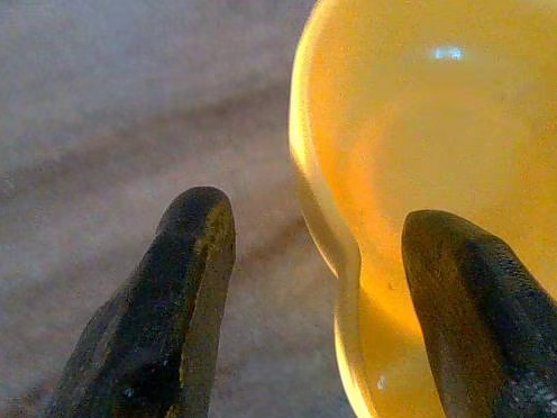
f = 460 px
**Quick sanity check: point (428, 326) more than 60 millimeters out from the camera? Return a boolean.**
true

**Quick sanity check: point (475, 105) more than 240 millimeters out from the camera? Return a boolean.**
false

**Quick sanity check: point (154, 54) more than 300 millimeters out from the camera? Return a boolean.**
false

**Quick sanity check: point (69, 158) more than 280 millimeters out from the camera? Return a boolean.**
false

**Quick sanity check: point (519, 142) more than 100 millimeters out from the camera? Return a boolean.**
true

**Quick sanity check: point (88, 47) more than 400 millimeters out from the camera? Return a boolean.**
false

